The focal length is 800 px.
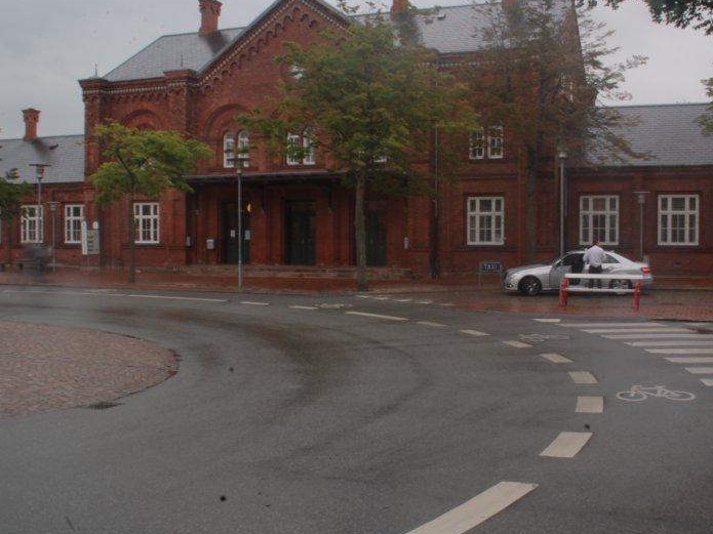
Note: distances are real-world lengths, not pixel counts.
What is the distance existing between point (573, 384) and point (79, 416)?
5.63 m

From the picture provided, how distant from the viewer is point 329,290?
26.9m

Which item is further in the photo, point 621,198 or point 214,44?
point 214,44

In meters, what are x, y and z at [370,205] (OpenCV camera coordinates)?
(0.66, -2.78, 35.84)

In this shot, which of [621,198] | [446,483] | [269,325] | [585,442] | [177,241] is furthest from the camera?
[177,241]

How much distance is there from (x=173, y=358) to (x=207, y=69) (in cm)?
2905

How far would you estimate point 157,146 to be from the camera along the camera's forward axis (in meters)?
31.4

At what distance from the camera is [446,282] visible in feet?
101

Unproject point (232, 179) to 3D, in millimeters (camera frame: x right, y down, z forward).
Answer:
(-5714, -4039, 37193)

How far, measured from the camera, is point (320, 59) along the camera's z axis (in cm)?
2462

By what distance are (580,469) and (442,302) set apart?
52.7ft

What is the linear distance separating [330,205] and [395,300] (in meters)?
14.1

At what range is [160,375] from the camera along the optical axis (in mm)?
10885

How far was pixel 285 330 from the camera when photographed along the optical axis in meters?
15.9

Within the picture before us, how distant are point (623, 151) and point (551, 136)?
263 centimetres

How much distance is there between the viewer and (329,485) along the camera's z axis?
18.5 ft

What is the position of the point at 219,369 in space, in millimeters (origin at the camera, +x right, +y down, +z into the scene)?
(-1922, 1439, 11362)

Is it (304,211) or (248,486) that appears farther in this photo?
(304,211)

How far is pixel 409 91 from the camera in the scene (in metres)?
24.9

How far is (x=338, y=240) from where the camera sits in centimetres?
3634

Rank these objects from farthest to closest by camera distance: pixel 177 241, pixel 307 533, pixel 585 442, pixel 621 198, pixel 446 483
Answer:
pixel 177 241 > pixel 621 198 > pixel 585 442 > pixel 446 483 > pixel 307 533

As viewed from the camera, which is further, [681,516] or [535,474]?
[535,474]

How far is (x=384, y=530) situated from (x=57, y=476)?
106 inches
